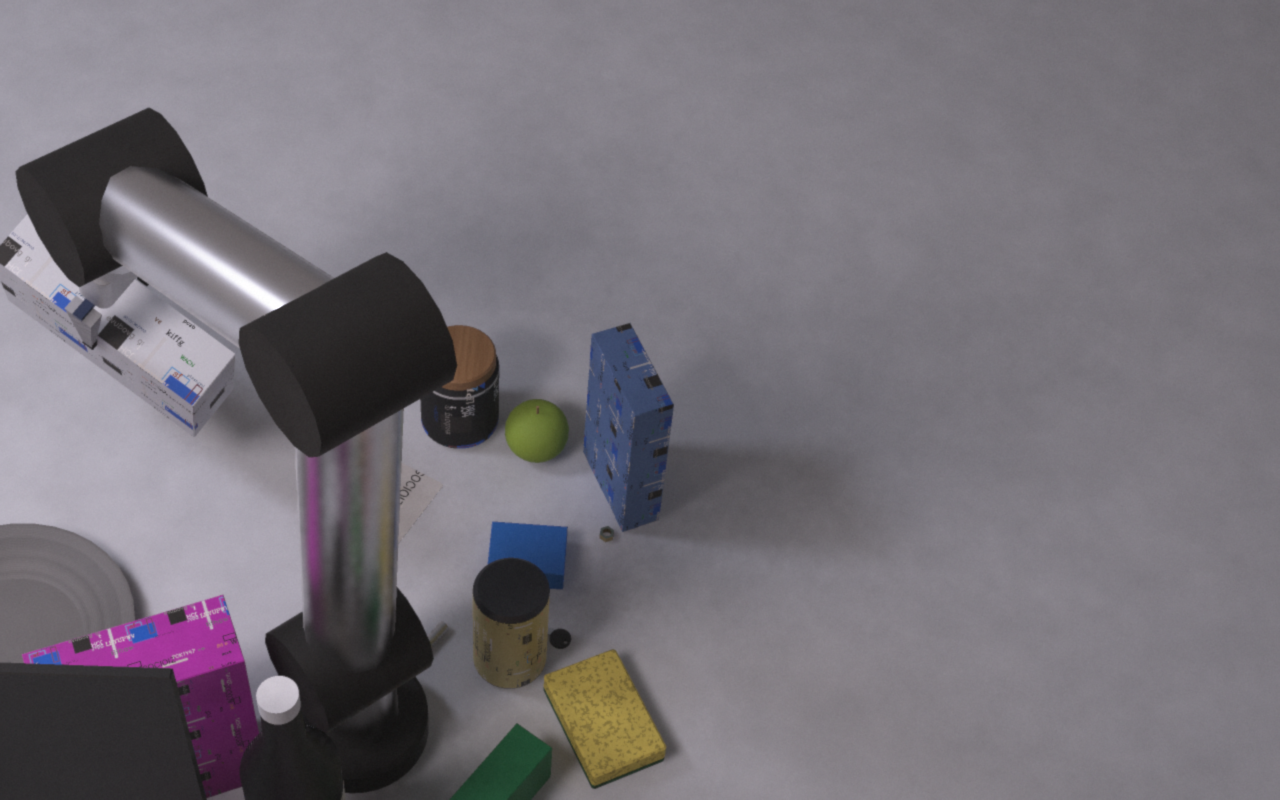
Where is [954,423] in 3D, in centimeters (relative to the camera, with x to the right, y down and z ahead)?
(31.6, 2.4, 194.9)

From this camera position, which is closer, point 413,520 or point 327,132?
point 413,520

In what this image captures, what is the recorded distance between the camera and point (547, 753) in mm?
1638

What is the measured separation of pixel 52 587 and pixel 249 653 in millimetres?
194

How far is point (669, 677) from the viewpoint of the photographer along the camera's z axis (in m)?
1.753

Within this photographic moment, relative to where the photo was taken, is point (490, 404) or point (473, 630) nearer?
point (473, 630)

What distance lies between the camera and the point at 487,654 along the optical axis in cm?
169.4

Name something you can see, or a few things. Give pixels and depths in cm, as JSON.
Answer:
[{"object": "can", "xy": [510, 622], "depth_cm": 164.0}, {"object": "box", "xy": [125, 335], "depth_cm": 163.4}]

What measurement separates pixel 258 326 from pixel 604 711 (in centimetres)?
63.9

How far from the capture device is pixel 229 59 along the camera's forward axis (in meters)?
2.195

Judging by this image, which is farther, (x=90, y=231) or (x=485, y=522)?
(x=485, y=522)

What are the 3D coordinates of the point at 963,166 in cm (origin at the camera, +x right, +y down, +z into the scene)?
(36.2, -26.1, 216.8)

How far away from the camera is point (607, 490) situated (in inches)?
72.87

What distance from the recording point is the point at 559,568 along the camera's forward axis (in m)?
1.784

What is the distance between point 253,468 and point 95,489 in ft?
0.485

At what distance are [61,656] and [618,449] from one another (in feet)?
1.745

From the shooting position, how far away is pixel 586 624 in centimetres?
178.1

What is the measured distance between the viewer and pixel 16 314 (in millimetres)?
1955
